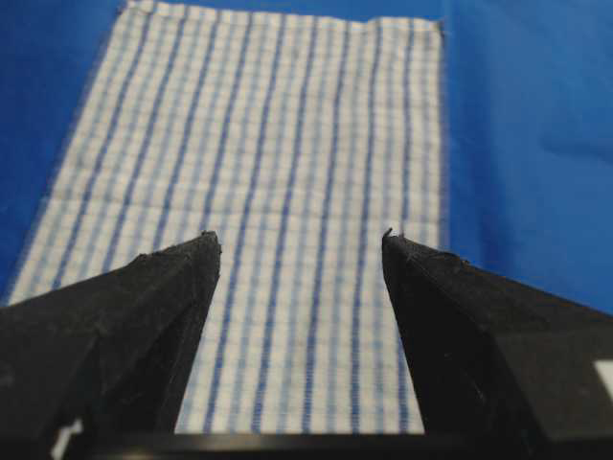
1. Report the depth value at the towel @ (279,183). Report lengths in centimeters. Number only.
39.8
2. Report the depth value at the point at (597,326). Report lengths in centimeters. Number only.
9.3
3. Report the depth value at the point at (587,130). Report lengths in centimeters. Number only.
43.1
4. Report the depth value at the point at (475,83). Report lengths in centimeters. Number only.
43.9
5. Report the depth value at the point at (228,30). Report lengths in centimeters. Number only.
46.8
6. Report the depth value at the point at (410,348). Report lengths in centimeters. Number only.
14.0
